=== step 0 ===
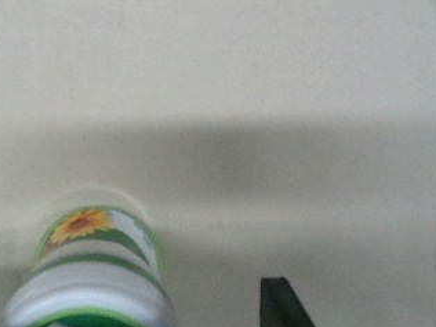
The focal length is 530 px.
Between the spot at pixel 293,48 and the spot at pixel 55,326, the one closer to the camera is the spot at pixel 55,326.
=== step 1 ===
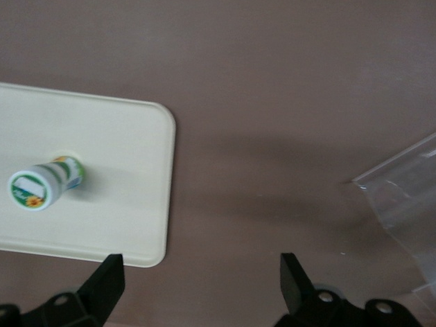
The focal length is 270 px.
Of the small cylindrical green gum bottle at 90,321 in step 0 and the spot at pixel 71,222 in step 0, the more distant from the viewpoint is the spot at pixel 71,222 in step 0.
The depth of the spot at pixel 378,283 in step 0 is 9.7 in.
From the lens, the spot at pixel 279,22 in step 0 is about 8.5 in away.
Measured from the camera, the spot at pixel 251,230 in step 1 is 16.9 in away.
